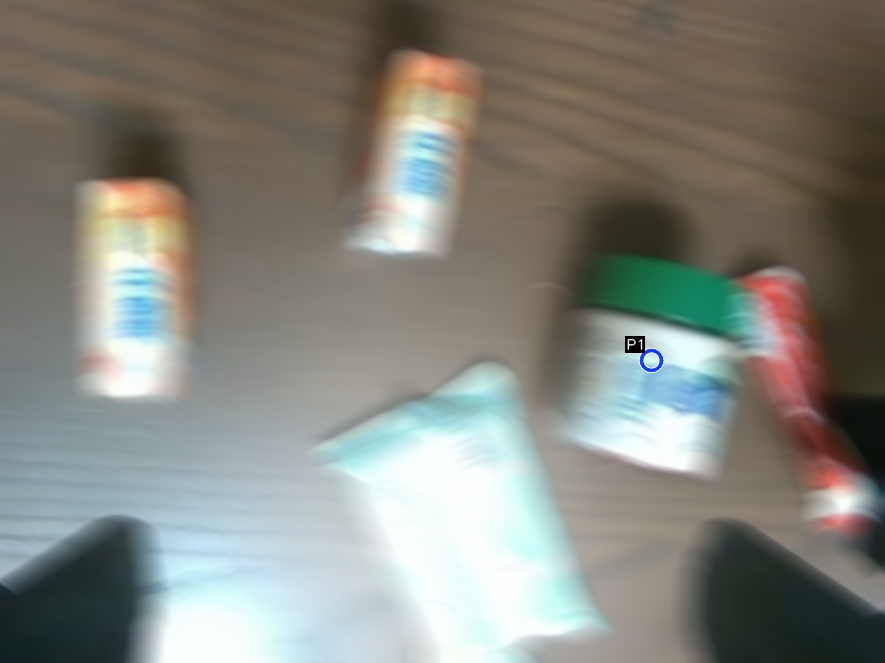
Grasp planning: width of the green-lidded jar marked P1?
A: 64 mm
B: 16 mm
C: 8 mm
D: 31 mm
A
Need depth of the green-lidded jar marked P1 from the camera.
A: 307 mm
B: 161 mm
A
